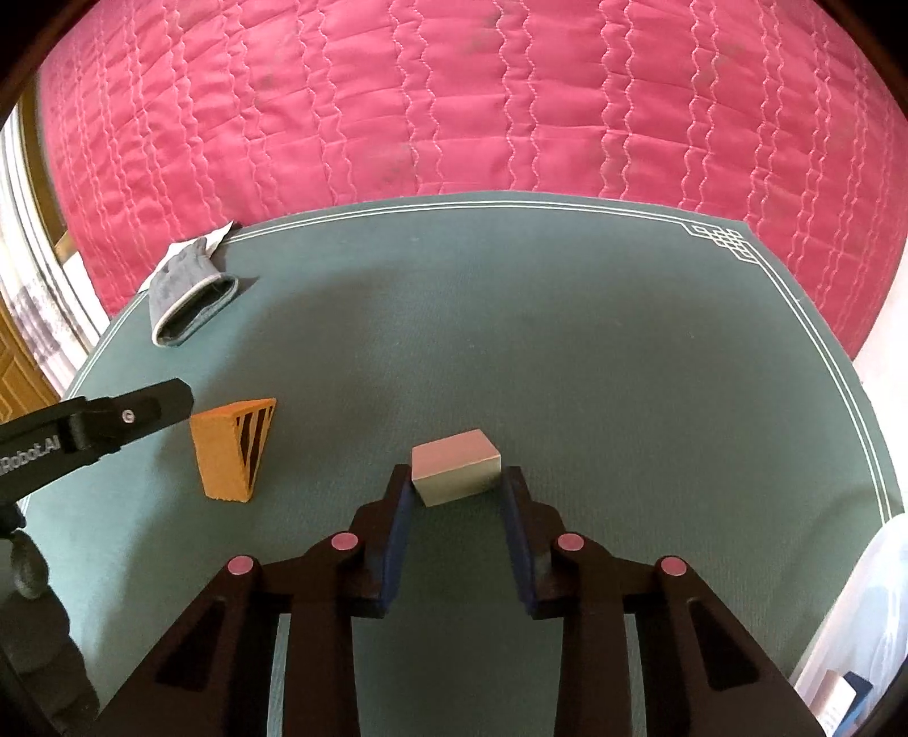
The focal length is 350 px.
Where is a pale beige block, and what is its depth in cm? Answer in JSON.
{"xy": [457, 469], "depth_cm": 11.4}
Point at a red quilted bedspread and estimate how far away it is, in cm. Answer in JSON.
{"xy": [455, 114], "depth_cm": 27.1}
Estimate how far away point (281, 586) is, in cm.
6.4
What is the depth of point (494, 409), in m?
0.15
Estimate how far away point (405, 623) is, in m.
0.10
